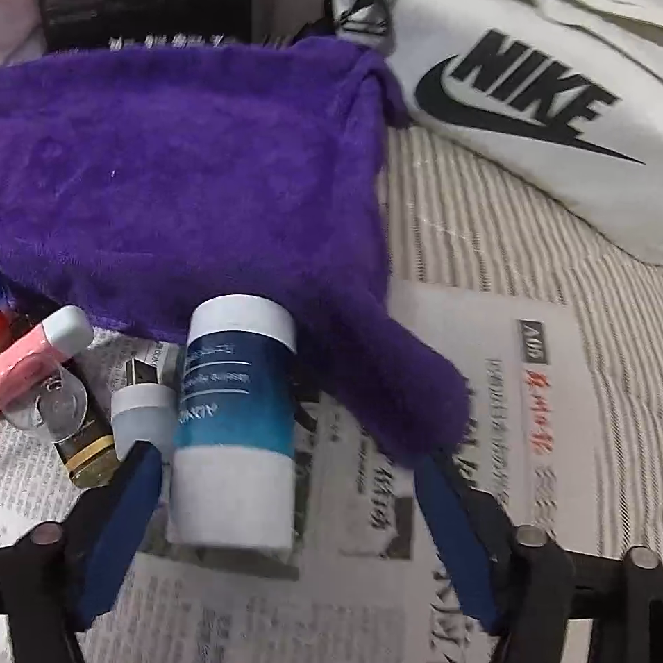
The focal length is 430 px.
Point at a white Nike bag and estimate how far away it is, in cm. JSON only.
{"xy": [528, 36], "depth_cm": 16.2}
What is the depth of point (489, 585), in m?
0.062
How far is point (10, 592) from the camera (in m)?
0.051
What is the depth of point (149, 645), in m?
0.103
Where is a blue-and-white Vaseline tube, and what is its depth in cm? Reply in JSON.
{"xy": [235, 437], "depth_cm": 11.0}
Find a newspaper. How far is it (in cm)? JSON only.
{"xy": [339, 650], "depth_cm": 10.5}
